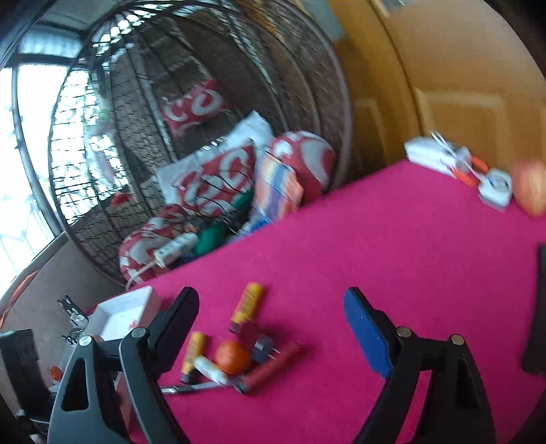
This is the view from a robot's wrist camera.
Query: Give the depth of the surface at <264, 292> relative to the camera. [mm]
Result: I'd estimate 294 mm.
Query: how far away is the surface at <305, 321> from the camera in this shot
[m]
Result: Its depth is about 0.226 m.
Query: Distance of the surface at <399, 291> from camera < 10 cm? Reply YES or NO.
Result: NO
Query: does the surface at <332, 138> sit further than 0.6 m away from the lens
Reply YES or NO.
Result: NO
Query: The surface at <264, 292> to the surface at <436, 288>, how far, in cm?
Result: Close to 22.7 cm.
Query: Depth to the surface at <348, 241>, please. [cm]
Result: Roughly 30.0 cm.
